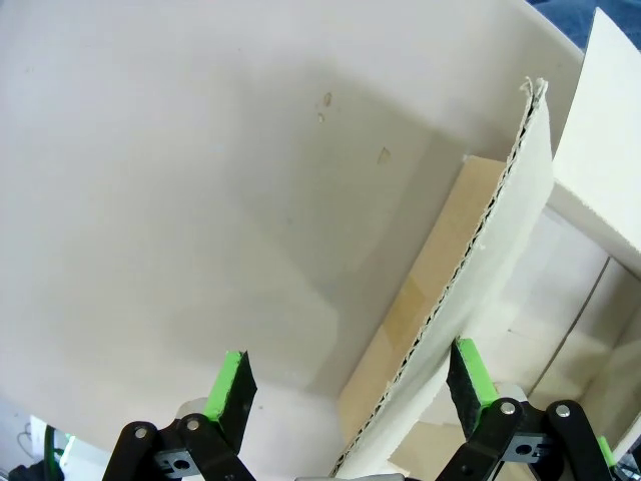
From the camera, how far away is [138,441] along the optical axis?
0.090 metres

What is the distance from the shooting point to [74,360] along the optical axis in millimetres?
256

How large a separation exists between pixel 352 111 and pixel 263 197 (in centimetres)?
8.1

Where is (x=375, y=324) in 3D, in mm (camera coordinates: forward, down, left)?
(269, 57, -47)

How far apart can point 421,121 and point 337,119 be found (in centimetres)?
5.7

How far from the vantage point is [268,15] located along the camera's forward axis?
0.652 feet

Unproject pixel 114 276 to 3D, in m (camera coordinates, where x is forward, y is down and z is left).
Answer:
(0.249, 0.021, 0.151)

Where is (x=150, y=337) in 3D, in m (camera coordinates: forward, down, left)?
(0.268, 0.072, 0.131)

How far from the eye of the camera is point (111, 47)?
203mm

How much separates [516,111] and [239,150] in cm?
20.2

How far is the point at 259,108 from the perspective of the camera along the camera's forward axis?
218mm

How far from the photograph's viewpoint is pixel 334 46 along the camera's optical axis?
0.682 feet

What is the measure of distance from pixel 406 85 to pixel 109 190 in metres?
0.219

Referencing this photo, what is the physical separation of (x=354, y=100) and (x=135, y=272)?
19.8 centimetres

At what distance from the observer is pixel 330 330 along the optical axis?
0.270m

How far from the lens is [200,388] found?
28.8 cm

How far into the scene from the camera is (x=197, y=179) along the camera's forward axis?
0.764ft

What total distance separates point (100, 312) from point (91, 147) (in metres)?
0.127
